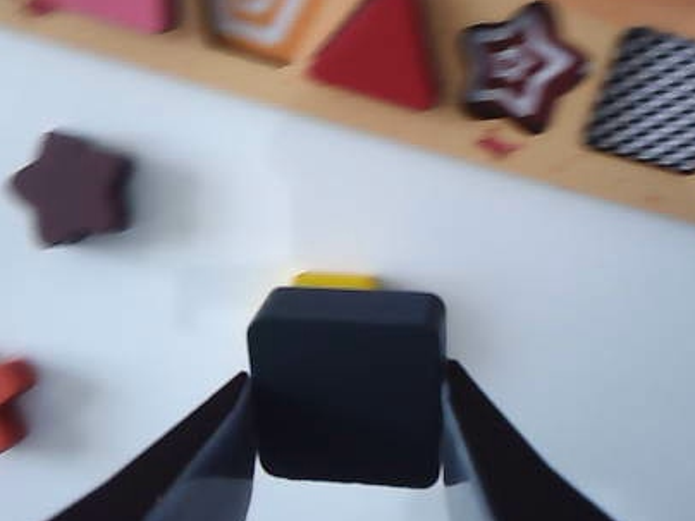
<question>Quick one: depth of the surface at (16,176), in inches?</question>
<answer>9.2</answer>
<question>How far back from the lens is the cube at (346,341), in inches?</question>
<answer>4.9</answer>
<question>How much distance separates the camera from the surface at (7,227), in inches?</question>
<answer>9.6</answer>
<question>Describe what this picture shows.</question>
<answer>A gripper is over a white surface with a dark block between its fingers, with a bit of yellow behind it, a dark star-shaped piece and a red object to the left, and a wooden board of colourful shapes along the top.</answer>
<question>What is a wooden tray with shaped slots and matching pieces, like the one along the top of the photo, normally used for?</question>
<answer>Shape-matching play for children</answer>
